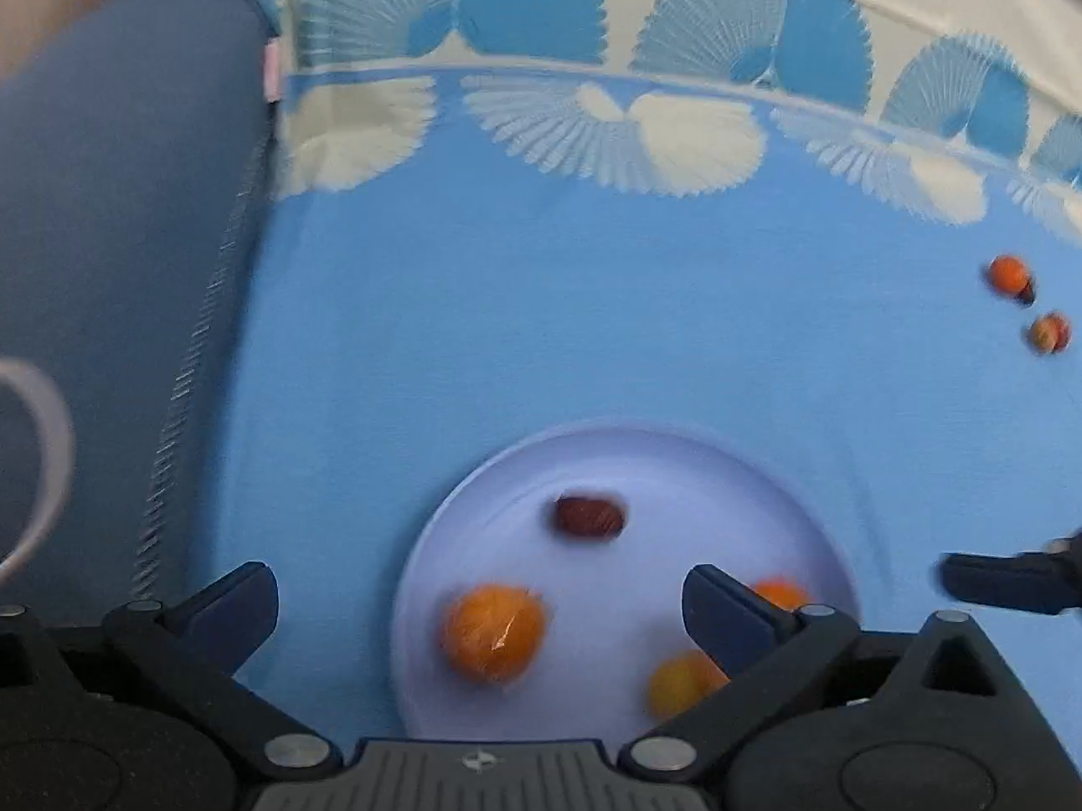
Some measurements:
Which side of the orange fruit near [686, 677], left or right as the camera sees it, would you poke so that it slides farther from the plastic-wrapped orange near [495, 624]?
Left.

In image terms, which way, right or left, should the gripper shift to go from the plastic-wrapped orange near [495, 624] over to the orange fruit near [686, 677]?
Right.

